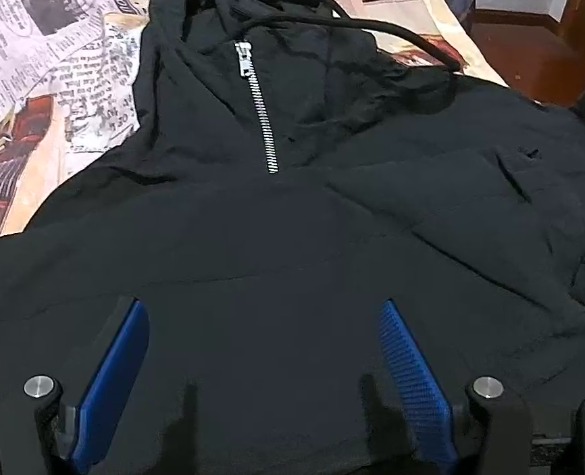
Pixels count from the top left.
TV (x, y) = Not visible
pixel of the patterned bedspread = (47, 47)
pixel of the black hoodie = (331, 236)
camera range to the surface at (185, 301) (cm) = 22.0
